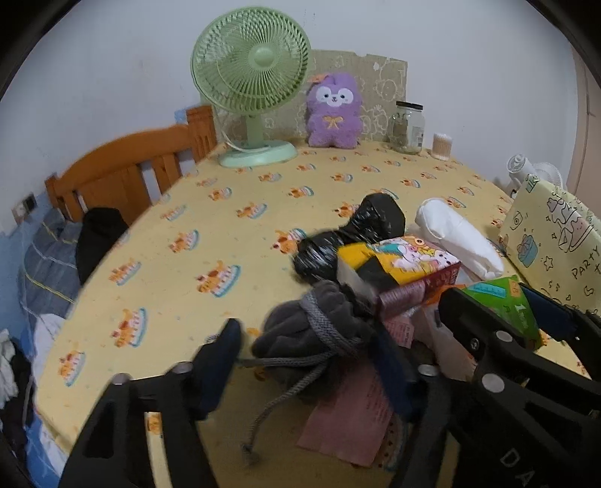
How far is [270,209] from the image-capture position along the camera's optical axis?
0.881 feet

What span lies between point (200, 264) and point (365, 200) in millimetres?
156

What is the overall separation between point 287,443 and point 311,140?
0.575m

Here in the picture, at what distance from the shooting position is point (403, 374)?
0.070 metres

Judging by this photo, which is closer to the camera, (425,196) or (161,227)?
(161,227)

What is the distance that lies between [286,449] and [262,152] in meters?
0.464

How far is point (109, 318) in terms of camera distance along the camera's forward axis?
5.66 inches

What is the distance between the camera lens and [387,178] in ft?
1.154

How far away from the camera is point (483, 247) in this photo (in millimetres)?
135

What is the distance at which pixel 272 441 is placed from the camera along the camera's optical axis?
0.297ft

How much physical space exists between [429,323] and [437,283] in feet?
0.088

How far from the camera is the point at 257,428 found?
9.5 cm

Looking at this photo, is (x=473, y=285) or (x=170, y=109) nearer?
(x=473, y=285)

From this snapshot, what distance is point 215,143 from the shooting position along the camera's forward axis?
1.903 feet

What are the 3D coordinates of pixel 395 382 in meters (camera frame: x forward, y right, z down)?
(0.074, 0.035, 0.045)

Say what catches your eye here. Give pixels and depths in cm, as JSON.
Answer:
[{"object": "grey drawstring pouch", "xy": [312, 338], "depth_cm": 9.7}, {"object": "pink sheet", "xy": [357, 413], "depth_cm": 9.5}, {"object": "wooden chair", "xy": [124, 176], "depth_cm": 58.8}, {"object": "yellow tablecloth", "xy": [225, 233], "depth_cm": 23.3}]

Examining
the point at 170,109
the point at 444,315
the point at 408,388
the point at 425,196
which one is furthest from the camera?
the point at 170,109

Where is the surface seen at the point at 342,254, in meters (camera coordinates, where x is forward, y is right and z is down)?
(0.136, 0.023, -0.005)
